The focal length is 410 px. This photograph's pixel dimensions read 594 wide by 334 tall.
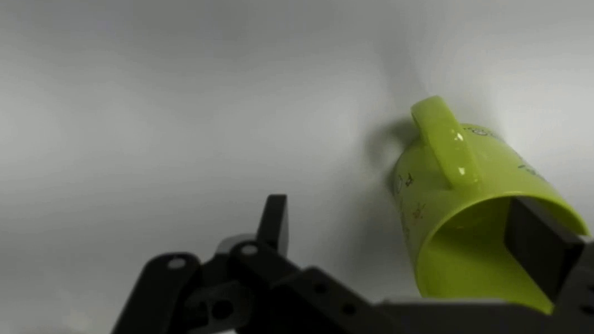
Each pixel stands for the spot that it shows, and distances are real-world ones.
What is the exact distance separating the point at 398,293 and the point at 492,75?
0.598ft

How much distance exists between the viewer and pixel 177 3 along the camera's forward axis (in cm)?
24.6

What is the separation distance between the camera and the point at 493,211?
0.876 feet

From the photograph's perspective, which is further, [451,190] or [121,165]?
[121,165]

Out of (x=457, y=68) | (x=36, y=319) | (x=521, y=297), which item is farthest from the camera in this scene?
(x=36, y=319)

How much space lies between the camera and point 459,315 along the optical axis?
9.1cm

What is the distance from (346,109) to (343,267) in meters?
0.128

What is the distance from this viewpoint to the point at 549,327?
0.248ft

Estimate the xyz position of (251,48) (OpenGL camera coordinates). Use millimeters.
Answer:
(-28, 73, -253)

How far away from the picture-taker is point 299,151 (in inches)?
10.98

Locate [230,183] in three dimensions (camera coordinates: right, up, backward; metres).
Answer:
(-0.047, -0.012, -0.295)

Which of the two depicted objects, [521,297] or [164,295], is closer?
[164,295]

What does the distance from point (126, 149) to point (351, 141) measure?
0.506ft

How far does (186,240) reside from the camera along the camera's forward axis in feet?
1.050

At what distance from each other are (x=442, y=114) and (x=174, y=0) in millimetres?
168

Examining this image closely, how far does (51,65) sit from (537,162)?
0.323 metres

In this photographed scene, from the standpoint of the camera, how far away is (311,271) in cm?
9.9

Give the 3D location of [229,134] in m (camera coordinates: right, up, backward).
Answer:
(-0.045, 0.022, -0.278)

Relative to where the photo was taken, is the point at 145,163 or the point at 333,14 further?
the point at 145,163

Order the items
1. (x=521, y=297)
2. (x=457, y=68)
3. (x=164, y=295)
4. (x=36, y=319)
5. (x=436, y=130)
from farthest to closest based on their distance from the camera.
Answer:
(x=36, y=319), (x=457, y=68), (x=521, y=297), (x=436, y=130), (x=164, y=295)

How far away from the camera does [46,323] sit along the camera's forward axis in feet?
1.227

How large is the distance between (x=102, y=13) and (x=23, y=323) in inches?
11.33

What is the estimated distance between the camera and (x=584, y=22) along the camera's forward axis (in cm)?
22.9
